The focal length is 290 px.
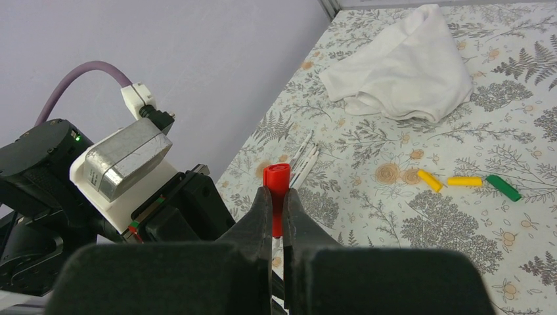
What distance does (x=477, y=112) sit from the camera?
432 millimetres

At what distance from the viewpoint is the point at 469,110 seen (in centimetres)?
44.1

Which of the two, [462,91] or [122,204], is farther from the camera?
[462,91]

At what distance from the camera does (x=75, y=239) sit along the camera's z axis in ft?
0.815

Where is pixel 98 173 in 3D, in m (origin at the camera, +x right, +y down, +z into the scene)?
(-0.098, 0.007, 0.152)

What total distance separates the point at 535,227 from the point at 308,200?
12.69 inches

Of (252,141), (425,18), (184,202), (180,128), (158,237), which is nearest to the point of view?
(158,237)

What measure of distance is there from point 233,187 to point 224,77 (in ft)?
0.881

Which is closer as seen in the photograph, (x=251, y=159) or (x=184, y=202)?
(x=184, y=202)

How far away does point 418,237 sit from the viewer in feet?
1.310

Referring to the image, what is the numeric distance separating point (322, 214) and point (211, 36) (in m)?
0.462

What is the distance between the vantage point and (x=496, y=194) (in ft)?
1.212

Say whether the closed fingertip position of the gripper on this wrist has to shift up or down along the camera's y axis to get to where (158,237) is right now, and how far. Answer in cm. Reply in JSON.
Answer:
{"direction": "down", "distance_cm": 3.2}

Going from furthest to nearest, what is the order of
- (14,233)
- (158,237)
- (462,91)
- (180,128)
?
(180,128), (462,91), (14,233), (158,237)

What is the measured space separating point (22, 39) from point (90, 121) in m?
0.160

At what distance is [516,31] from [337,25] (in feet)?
1.303

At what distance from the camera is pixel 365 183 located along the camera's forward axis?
1.592ft

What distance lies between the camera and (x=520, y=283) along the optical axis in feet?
1.039

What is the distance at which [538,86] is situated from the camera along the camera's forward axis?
40.0cm

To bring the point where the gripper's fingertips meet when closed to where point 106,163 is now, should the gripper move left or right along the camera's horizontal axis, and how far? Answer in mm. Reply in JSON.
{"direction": "left", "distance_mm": 91}

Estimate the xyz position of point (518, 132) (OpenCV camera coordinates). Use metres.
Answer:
(0.327, -0.039, 0.387)

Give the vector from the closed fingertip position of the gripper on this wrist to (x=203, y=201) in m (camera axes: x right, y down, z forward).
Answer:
(-0.055, 0.012, 0.058)

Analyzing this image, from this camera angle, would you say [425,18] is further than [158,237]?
Yes

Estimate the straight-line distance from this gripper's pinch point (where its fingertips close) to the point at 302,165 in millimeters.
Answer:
427

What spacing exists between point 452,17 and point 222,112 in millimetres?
536

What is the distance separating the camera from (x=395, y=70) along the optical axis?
49.7 cm

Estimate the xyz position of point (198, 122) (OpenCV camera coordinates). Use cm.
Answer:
(-20.2, -9.4, 69.3)
